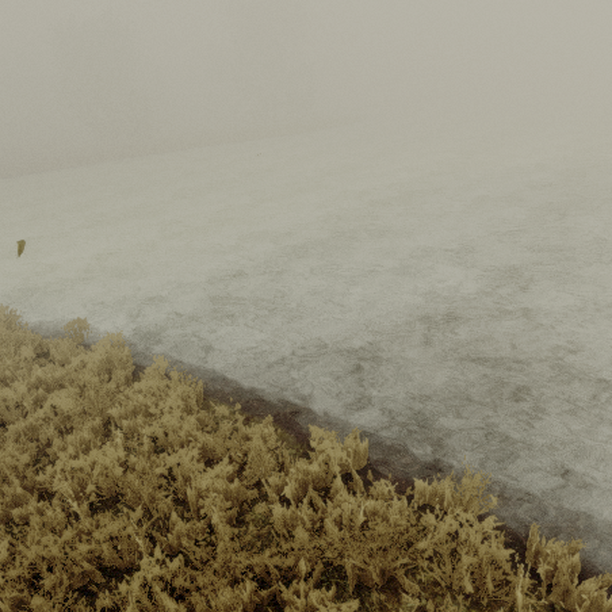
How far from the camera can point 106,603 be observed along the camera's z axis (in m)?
3.52

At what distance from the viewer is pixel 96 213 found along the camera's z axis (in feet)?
69.3

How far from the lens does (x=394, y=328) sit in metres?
7.58

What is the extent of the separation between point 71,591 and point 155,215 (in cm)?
1733

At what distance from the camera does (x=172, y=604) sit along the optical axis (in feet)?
10.4

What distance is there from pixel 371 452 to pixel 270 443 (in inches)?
46.2

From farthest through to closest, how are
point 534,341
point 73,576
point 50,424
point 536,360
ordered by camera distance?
point 534,341, point 536,360, point 50,424, point 73,576

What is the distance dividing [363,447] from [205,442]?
69.0 inches

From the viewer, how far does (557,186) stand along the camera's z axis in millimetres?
15203

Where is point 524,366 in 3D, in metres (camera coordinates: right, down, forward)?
(3.00, 0.83, 6.40)

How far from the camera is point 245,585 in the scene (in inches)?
134

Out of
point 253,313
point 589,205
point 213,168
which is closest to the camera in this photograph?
point 253,313

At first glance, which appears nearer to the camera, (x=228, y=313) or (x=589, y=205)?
(x=228, y=313)

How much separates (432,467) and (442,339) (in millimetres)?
2761

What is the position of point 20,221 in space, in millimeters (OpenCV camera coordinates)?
(-15045, -4479, 21308)

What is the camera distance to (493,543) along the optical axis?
132 inches

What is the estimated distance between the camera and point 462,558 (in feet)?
11.0

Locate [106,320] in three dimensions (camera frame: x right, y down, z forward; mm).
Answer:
(-4254, 292, 8800)

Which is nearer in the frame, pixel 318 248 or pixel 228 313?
pixel 228 313

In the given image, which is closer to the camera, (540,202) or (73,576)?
(73,576)
